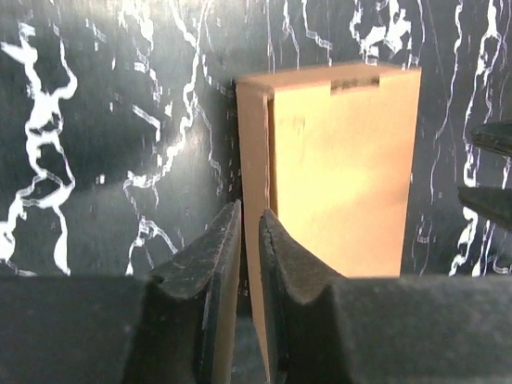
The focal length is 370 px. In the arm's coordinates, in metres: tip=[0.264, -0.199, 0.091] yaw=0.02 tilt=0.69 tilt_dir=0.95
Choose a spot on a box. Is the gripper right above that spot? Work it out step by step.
Box: at (326, 133)
Where the gripper would land: (193, 161)
Gap right in the picture ≈ 0.053 m
Gap up in the picture ≈ 0.023 m
Picture right, in the arm's axes = (cos(yaw), sin(yaw)) = (cos(0.02), sin(0.02)) = (1.000, 0.020)
Picture up, in the arm's axes = (-sin(yaw), cos(yaw)) = (-0.020, 1.000)
Move = gap right × picture right + gap up × picture up = 0.053 × (1.000, 0.020) + 0.023 × (-0.020, 1.000) = (0.053, 0.024) m
New position = tip + move = (0.264, -0.199) + (0.053, 0.024) = (0.317, -0.175) m
Distance to move = √(0.053² + 0.024²) = 0.058 m
Lined up (within 0.02 m)? 0.058 ≥ 0.02, so no
